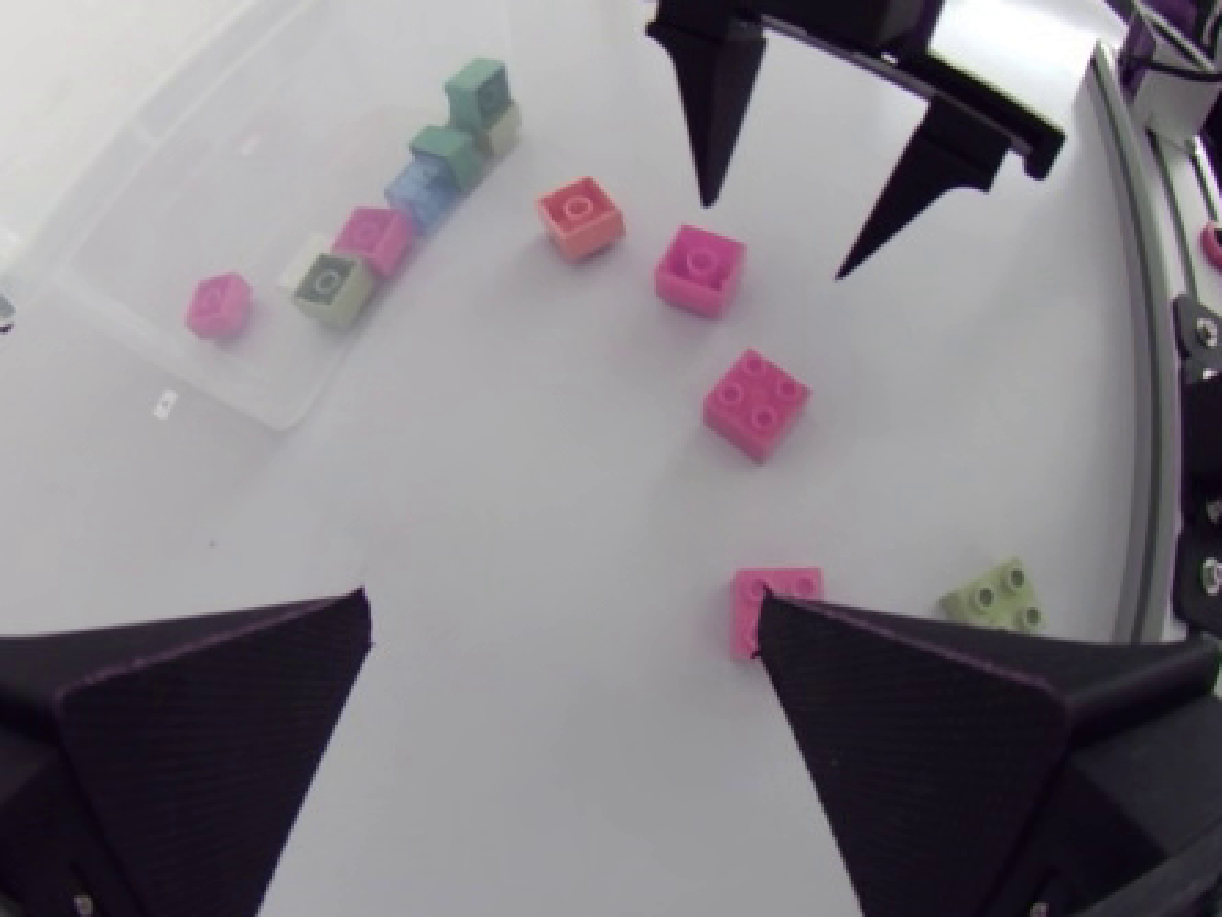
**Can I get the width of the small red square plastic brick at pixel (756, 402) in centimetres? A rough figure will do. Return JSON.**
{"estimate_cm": 3}

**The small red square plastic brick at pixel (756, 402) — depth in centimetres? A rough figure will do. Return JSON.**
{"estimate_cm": 23}

